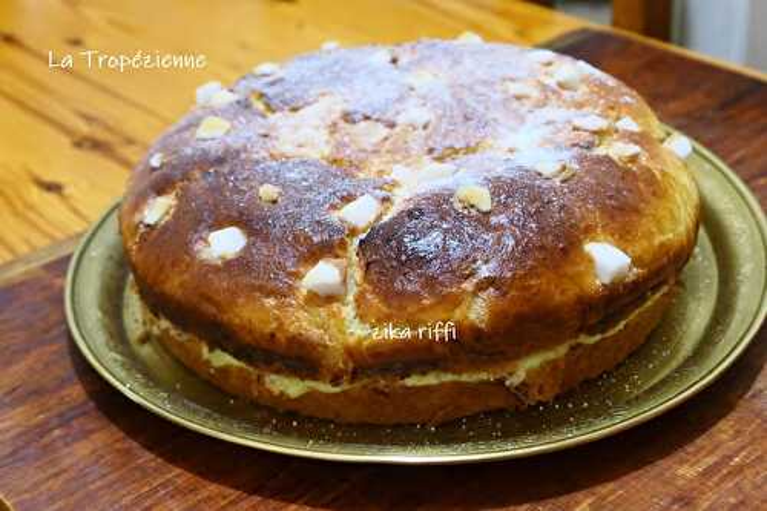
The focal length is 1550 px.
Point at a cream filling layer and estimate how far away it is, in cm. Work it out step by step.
Location: (425, 378)
Edge pixels: (163, 327), (664, 290)
Span in pixels = √((664 - 163)² + (327 - 290)²) = 502 px
Real span ≈ 22.9 cm
Distance = focal length × real span / span in pixels = 1550 × 22.9 / 502 = 70.7 cm
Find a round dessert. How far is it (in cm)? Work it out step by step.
Location: (410, 230)
Edge pixels: (125, 249), (695, 207)
Span in pixels = √((695 - 125)² + (249 - 207)²) = 572 px
Real span ≈ 26.3 cm
Distance = focal length × real span / span in pixels = 1550 × 26.3 / 572 = 71.3 cm
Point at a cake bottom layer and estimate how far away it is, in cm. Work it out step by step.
Location: (422, 387)
Edge pixels: (151, 336), (643, 341)
Span in pixels = √((643 - 151)² + (341 - 336)²) = 492 px
Real span ≈ 22.3 cm
Distance = focal length × real span / span in pixels = 1550 × 22.3 / 492 = 70.3 cm
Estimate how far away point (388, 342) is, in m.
0.676
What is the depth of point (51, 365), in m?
0.778
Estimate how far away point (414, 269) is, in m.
0.683
